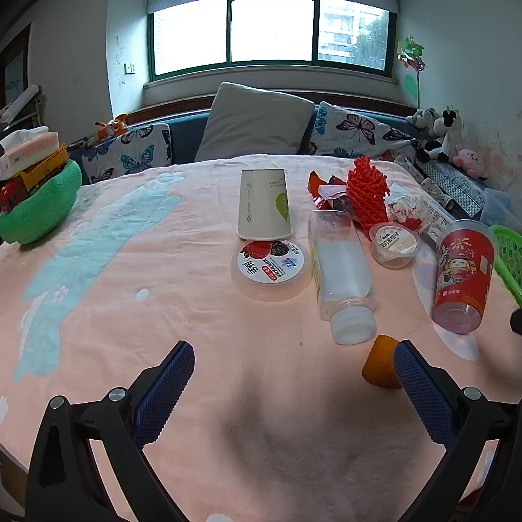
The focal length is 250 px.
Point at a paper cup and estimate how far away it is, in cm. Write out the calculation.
Position in the image: (264, 213)
Endpoints: (264, 169), (264, 240)
Apparent span = 240 - 169 = 71 px
True span ≈ 8.4 cm
Depth = focal length × true span / apparent span = 250 × 8.4 / 71 = 29.6 cm
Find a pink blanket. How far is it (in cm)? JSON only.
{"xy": [277, 428], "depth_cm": 16.4}
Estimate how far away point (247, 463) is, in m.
0.142
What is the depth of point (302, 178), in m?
0.472
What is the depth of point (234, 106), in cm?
98.1
